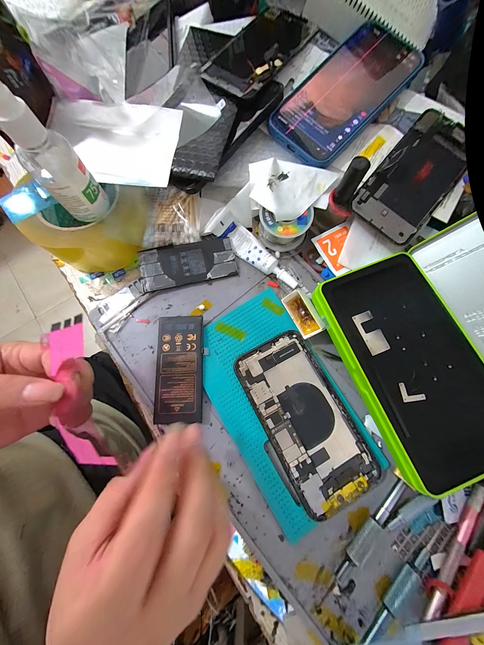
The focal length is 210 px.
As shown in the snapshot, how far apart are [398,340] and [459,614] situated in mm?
204

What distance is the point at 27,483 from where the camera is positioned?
0.731 feet

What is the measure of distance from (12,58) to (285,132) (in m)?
0.251

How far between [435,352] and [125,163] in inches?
14.83

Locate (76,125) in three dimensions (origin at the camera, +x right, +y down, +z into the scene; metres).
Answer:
(-0.167, -0.198, 0.210)

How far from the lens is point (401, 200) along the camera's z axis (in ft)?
0.706

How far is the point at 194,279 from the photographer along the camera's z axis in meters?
0.227

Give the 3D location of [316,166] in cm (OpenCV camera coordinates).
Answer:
(7.7, -16.1, 21.6)

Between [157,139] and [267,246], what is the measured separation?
155 mm

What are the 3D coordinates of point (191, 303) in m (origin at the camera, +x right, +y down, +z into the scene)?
(-0.054, -0.020, 0.225)

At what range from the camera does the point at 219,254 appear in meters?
0.230

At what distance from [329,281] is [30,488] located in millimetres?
376

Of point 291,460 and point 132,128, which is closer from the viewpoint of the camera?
point 291,460

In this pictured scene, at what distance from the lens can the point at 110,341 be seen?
214 mm

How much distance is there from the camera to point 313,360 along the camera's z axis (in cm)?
20.4

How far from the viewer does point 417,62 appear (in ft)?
0.721

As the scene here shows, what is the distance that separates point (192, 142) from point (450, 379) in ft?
1.061

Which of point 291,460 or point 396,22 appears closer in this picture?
point 291,460

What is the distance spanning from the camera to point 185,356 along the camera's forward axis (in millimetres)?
203

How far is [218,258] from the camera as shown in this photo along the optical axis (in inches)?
9.03

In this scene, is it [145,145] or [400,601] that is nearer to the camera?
[400,601]
